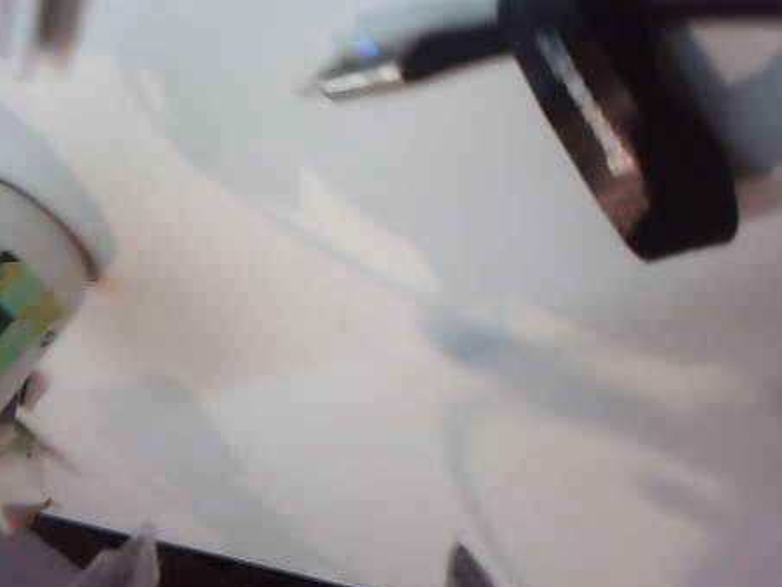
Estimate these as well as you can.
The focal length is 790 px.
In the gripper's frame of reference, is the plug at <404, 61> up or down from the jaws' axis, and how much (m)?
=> 0.042m up
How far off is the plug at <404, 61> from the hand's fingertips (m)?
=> 0.074m
